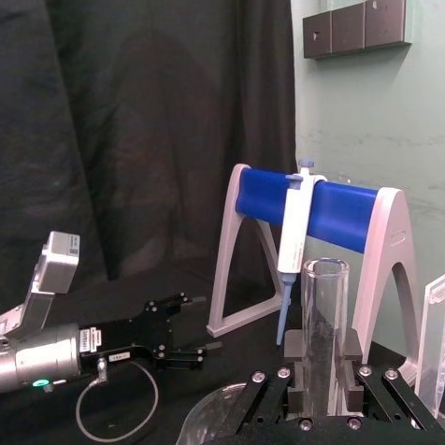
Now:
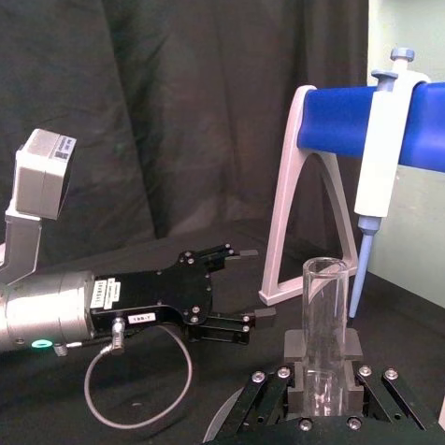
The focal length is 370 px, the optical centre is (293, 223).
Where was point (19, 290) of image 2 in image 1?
[23, 343]
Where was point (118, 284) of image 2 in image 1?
[99, 332]
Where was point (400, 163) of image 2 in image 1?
[308, 234]
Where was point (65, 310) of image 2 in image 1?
[62, 356]
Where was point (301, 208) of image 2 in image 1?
[241, 246]
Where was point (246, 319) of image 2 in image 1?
[200, 351]
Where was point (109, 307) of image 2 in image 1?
[95, 350]
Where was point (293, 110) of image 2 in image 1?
[232, 182]
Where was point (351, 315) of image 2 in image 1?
[278, 343]
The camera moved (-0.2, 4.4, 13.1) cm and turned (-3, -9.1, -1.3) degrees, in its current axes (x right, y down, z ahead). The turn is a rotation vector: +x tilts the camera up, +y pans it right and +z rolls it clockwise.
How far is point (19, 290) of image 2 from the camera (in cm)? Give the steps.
Same point in image 1: (23, 343)
Lens distortion: small
Corrected for the turn = (23, 343) rotated by (3, 9.1, 1.3) degrees = (105, 307)
Parallax in x = 105 − 19 = 86 px
Pixels from centre = 105 − 293 = -188 px
Depth = (focal length × move right − pixels from centre × move ahead) ÷ parallax = (370 × (-0.2) − (-188) × 13.1) ÷ 86 = (-74 − (-2462.8)) ÷ 86 = 2388.8 ÷ 86 = 27.8 cm
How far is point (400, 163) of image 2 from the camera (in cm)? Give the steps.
Same point in image 1: (308, 234)
Lens distortion: small
Corrected for the turn = (308, 234) rotated by (3, 9.1, 1.3) degrees = (368, 216)
Parallax in y = 216 − 163 = 53 px
Pixels from centre = 216 − 223 = -7 px
Depth = (focal length × move down − pixels from centre × move ahead) ÷ parallax = (370 × 4.4 − (-7) × 13.1) ÷ 53 = (1628 − (-91.7)) ÷ 53 = 1719.7 ÷ 53 = 32.4 cm
